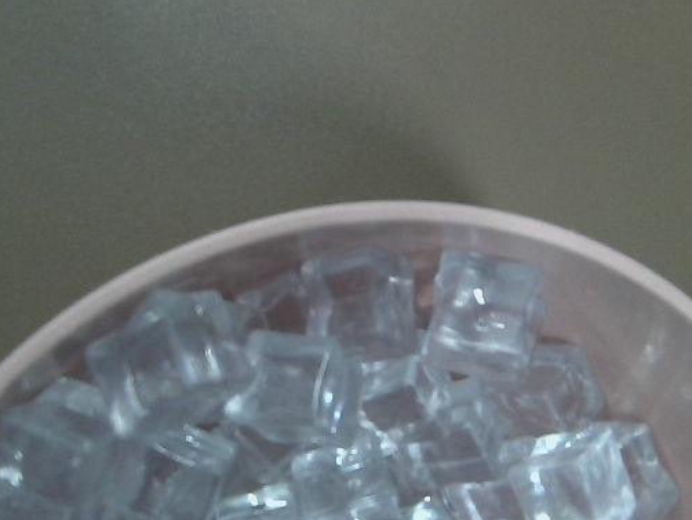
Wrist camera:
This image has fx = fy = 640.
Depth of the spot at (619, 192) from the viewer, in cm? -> Approximately 22.9 cm.
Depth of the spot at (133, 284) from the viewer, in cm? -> Approximately 10.4 cm.
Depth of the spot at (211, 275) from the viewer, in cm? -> Approximately 12.6 cm.
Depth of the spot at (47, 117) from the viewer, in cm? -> Approximately 19.2 cm.
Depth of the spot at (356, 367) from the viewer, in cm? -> Approximately 14.6 cm.
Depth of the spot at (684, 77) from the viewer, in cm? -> Approximately 23.1 cm.
